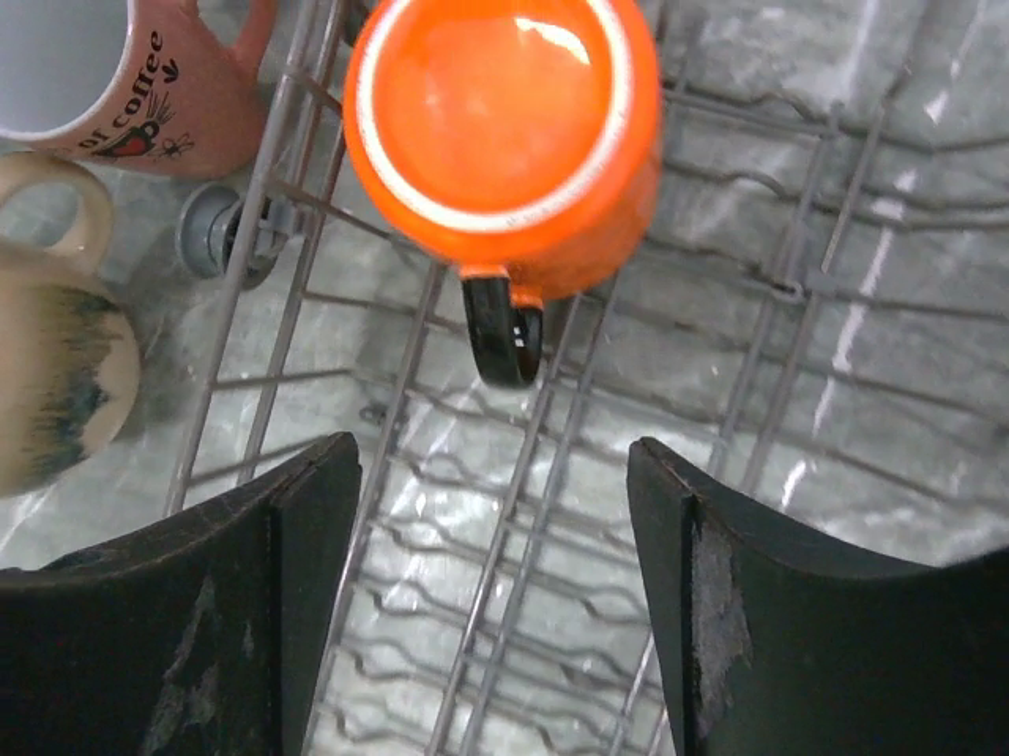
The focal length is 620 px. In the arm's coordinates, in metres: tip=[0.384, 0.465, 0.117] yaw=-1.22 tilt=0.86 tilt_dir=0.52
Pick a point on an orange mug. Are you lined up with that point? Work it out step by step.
Orange mug: at (502, 117)
Where the gripper would land if lowered straight down: (557, 405)
Gap right in the image: about -0.002 m
Gap up in the image: about 0.079 m
Image right, in the arm's axes = (cos(yaw), sin(yaw)) = (cos(-1.22), sin(-1.22)) = (0.344, -0.939)
Image up, in the arm's axes = (-sin(yaw), cos(yaw)) = (0.939, 0.344)
Move = gap right * image right + gap up * image up = -0.002 * (0.344, -0.939) + 0.079 * (0.939, 0.344) = (0.073, 0.029) m
Goal = tip + move = (0.384, 0.465) + (0.073, 0.029) = (0.457, 0.494) m
Distance to move = sqrt(0.073^2 + 0.029^2) = 0.079 m
Lined up (within 0.02 m)? 0.079 >= 0.02, so no
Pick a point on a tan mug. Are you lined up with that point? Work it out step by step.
Tan mug: at (68, 345)
Where the gripper would land if lowered straight down: (557, 405)
Gap right in the image: about -0.169 m
Gap up in the image: about 0.024 m
Image right, in the arm's axes = (cos(yaw), sin(yaw)) = (cos(-1.22), sin(-1.22)) = (0.344, -0.939)
Image up, in the arm's axes = (-sin(yaw), cos(yaw)) = (0.939, 0.344)
Move = gap right * image right + gap up * image up = -0.169 * (0.344, -0.939) + 0.024 * (0.939, 0.344) = (-0.036, 0.167) m
Goal = tip + move = (0.384, 0.465) + (-0.036, 0.167) = (0.348, 0.632) m
Distance to move = sqrt((-0.036)^2 + 0.167^2) = 0.171 m
Lined up (within 0.02 m)? 0.171 >= 0.02, so no
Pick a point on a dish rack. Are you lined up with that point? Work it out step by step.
Dish rack: at (513, 689)
Where the gripper would land if lowered straight down: (557, 405)
Gap right in the image: about -0.019 m
Gap up in the image: about -0.121 m
Image right, in the arm's axes = (cos(yaw), sin(yaw)) = (cos(-1.22), sin(-1.22)) = (0.344, -0.939)
Image up, in the arm's axes = (-sin(yaw), cos(yaw)) = (0.939, 0.344)
Move = gap right * image right + gap up * image up = -0.019 * (0.344, -0.939) + (-0.121) * (0.939, 0.344) = (-0.120, -0.024) m
Goal = tip + move = (0.384, 0.465) + (-0.120, -0.024) = (0.264, 0.441) m
Distance to move = sqrt((-0.120)^2 + (-0.024)^2) = 0.122 m
Lined up (within 0.02 m)? 0.122 >= 0.02, so no
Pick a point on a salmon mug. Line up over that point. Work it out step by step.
Salmon mug: at (120, 82)
Where the gripper would land if lowered straight down: (557, 405)
Gap right in the image: about -0.115 m
Gap up in the image: about 0.099 m
Image right, in the arm's axes = (cos(yaw), sin(yaw)) = (cos(-1.22), sin(-1.22)) = (0.344, -0.939)
Image up, in the arm's axes = (-sin(yaw), cos(yaw)) = (0.939, 0.344)
Move = gap right * image right + gap up * image up = -0.115 * (0.344, -0.939) + 0.099 * (0.939, 0.344) = (0.053, 0.142) m
Goal = tip + move = (0.384, 0.465) + (0.053, 0.142) = (0.437, 0.607) m
Distance to move = sqrt(0.053^2 + 0.142^2) = 0.152 m
Lined up before moving (within 0.02 m)? 0.152 >= 0.02, so no
